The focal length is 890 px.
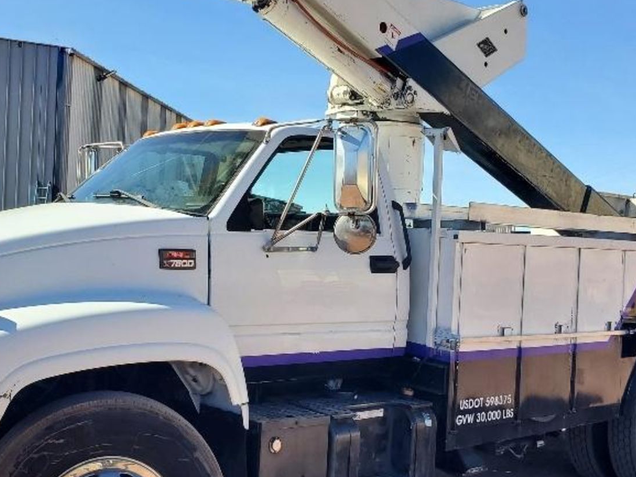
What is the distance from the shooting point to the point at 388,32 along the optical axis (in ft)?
19.2

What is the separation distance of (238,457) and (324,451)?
51 cm

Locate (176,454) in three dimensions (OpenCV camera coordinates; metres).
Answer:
(-0.61, 0.93, 3.80)

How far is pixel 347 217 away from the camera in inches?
176

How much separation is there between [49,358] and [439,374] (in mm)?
2455

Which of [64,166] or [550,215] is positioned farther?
[64,166]

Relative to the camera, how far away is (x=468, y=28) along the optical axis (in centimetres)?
675

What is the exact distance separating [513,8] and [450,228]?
255cm

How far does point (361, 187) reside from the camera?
4.29 m

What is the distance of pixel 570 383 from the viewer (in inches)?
238

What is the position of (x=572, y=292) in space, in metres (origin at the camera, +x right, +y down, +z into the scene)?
(1.72, 0.36, 6.02)

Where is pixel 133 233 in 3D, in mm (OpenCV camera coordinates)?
(-870, -24, 4153)

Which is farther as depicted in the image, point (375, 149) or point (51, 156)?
point (51, 156)

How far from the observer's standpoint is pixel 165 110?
86.3 feet

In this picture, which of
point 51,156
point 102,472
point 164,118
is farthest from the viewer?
point 164,118

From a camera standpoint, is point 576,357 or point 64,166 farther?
point 64,166

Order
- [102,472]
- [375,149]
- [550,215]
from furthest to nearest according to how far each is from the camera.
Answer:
[550,215] → [375,149] → [102,472]

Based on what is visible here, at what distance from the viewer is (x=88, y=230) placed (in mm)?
4062

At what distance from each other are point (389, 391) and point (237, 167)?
5.62ft

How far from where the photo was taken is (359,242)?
4.48m

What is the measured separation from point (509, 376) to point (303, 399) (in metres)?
1.40

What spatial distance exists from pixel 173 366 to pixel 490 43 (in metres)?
4.09

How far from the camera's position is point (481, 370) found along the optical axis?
212 inches
